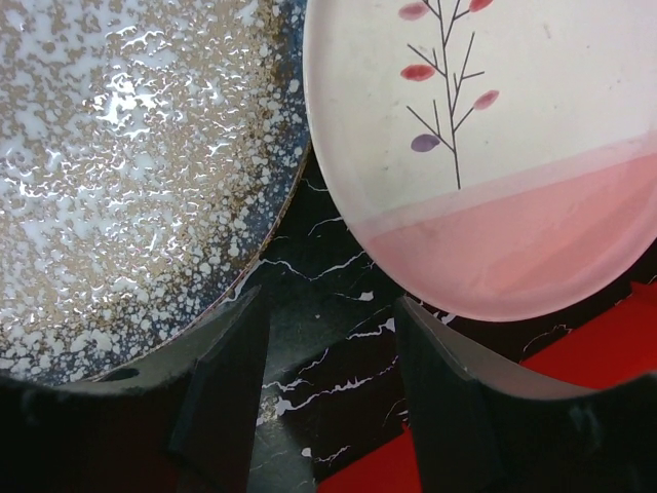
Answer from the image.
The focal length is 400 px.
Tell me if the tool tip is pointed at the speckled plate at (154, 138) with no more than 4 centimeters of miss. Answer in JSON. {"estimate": false}
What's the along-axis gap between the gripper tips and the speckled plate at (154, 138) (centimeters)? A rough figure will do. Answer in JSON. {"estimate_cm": 6}
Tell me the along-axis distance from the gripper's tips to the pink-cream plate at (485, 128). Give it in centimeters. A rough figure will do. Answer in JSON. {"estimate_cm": 7}
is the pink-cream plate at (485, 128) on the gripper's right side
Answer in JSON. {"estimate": true}
